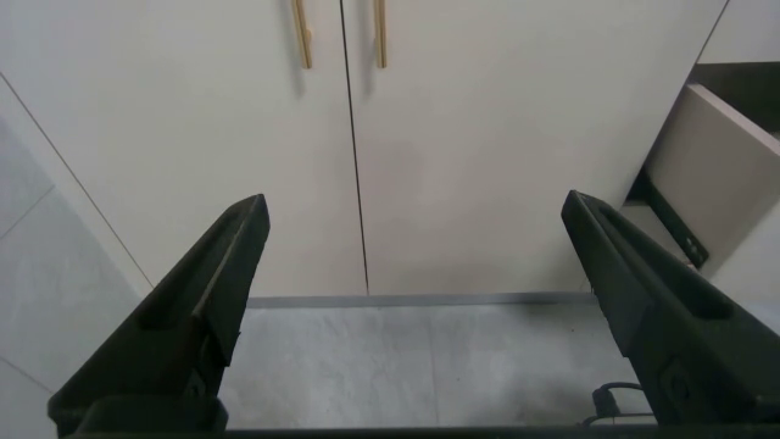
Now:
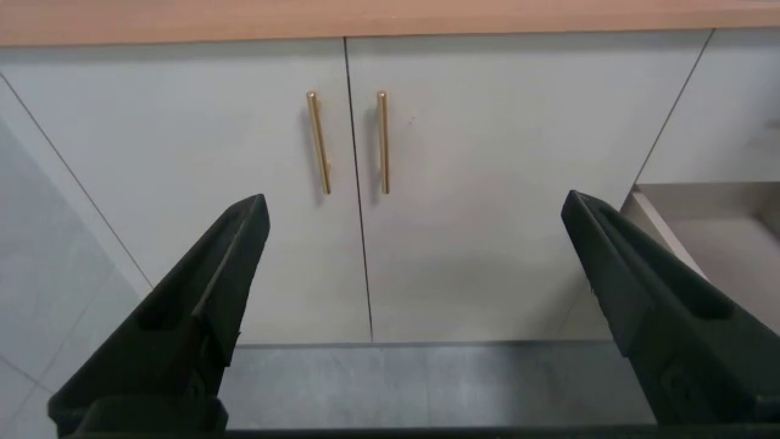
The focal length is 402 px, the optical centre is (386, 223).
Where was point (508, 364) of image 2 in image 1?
[522, 323]
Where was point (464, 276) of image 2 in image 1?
[477, 203]
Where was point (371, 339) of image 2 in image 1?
[366, 292]
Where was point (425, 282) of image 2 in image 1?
[430, 211]
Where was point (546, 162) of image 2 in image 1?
[583, 33]
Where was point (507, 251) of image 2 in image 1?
[529, 168]
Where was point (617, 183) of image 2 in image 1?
[668, 67]
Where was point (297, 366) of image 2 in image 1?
[283, 326]
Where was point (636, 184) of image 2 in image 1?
[690, 74]
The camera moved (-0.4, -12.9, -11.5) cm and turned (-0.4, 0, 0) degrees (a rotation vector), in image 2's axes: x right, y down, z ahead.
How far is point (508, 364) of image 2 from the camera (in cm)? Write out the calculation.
Match in image 1: (522, 323)
Lens distortion: small
Without the rotation = (522, 323) rotated by (0.4, 0, 0) degrees = (522, 320)
Disparity in y = 320 - 364 = -44 px
Pixels from centre = 320 - 223 = 97 px
Depth = (focal length * move down - pixels from centre * move ahead) / disparity = (402 * (-12.9) - 97 * (-11.5)) / (-44) = (-5185.8 - (-1115.5)) / (-44) = -4070.3 / (-44) = 92.5 cm
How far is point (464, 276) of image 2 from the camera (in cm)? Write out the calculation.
Match in image 1: (477, 203)
Lens distortion: small
Without the rotation = (477, 203) rotated by (0.4, 0, 0) degrees = (477, 200)
Disparity in y = 200 - 276 = -76 px
Pixels from centre = 200 - 223 = -23 px
Depth = (focal length * move down - pixels from centre * move ahead) / disparity = (402 * (-12.9) - (-23) * (-11.5)) / (-76) = (-5185.8 - 264.5) / (-76) = -5450.3 / (-76) = 71.7 cm
